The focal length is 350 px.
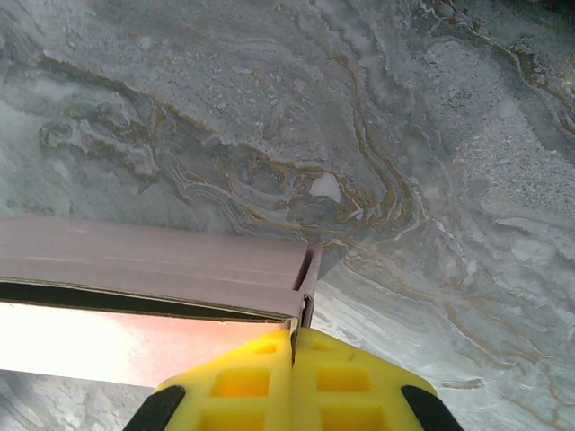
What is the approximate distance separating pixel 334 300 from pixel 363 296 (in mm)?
19

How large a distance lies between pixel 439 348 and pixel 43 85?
34.8cm

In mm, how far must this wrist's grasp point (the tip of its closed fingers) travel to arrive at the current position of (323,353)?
19

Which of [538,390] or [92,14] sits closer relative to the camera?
[538,390]

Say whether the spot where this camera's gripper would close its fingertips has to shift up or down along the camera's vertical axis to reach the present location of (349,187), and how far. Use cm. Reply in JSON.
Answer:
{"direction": "up", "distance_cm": 5.5}

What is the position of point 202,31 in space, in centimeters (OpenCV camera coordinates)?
(-6.5, -13.8, 26.1)

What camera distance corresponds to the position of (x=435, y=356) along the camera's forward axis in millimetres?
217

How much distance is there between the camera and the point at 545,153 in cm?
22.0

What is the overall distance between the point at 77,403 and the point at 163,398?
0.801 feet

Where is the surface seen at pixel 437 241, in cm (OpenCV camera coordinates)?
(9.5, 1.7, 22.4)

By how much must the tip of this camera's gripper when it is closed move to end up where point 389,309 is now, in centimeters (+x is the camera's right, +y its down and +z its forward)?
(6.3, 2.4, 13.0)

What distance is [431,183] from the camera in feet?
0.748

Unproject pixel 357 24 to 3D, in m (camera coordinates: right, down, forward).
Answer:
(0.048, -0.135, 0.246)

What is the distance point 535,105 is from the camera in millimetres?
224

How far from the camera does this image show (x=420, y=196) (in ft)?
0.749

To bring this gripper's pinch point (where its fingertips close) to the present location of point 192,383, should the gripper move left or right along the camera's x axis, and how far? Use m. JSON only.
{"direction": "left", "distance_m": 0.019}

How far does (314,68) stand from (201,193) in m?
0.119

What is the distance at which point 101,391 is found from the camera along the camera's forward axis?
24.3 centimetres

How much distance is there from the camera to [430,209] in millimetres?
227

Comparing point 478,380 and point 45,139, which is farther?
point 45,139

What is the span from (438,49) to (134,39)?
0.737 ft

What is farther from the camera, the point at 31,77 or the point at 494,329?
the point at 31,77

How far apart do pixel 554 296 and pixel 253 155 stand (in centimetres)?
21.1

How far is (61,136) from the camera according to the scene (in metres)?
0.268

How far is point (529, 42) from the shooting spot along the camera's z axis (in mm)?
229
